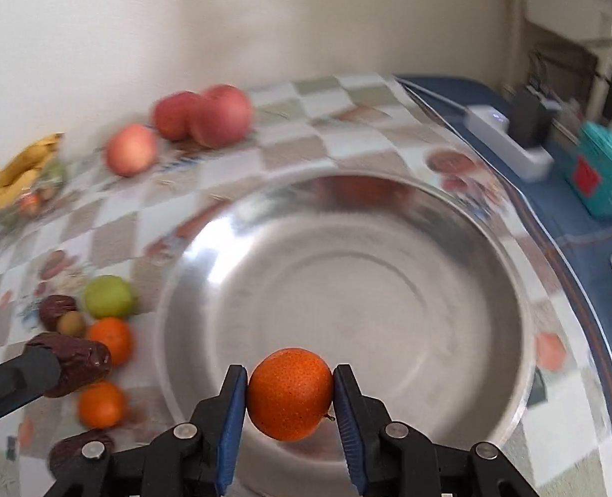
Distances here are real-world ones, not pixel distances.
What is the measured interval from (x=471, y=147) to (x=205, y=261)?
0.941ft

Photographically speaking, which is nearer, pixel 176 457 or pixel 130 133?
pixel 176 457

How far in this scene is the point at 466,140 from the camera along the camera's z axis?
319 mm

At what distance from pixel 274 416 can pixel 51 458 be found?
17.6 cm

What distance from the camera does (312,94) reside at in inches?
16.03

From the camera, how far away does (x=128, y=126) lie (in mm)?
323

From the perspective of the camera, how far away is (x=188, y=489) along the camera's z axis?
0.05 meters

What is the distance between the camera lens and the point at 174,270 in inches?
7.69

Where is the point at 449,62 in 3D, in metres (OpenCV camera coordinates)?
(0.261, -0.347, 0.440)

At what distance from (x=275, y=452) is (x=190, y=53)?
1.683 ft

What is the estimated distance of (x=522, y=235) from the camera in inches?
8.63

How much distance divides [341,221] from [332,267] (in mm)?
41

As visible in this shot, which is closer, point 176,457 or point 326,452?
point 176,457

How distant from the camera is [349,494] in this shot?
0.11 meters

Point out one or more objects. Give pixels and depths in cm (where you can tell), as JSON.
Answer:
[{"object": "small orange mandarin", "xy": [290, 394], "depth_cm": 9.8}, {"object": "teal box", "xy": [603, 176]}, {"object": "date", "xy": [85, 364], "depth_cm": 8.3}, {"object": "bowl", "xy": [363, 291], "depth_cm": 20.6}, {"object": "power strip", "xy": [508, 139], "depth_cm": 27.3}]

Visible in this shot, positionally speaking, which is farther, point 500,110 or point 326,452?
point 500,110

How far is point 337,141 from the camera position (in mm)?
309

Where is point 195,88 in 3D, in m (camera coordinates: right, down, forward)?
(-0.171, -0.268, 0.432)
